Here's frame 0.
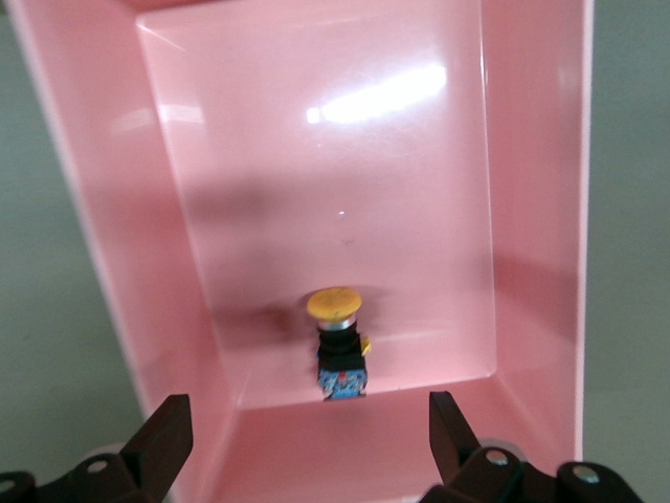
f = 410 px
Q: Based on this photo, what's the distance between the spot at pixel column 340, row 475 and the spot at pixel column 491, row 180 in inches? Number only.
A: 8.8
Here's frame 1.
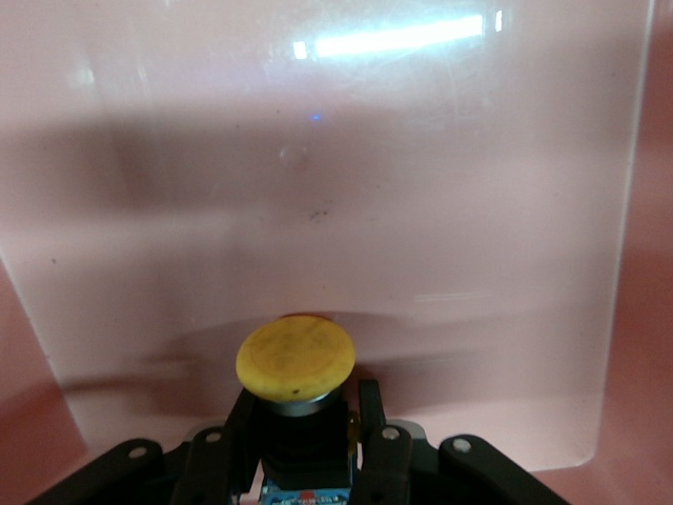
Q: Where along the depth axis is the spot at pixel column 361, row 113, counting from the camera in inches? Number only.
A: 4.9
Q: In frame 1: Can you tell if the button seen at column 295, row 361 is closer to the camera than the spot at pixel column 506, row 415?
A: Yes.
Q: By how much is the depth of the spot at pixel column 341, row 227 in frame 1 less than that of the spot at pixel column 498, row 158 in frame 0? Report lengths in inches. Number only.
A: 5.1
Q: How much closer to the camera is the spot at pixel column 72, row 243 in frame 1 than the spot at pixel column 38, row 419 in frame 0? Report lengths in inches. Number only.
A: 7.8
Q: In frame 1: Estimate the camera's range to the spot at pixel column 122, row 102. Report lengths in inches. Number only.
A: 4.8
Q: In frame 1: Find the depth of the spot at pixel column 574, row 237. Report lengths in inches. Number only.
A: 5.5
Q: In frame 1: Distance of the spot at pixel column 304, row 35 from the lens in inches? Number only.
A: 4.6
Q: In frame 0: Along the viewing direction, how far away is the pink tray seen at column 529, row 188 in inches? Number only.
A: 9.4
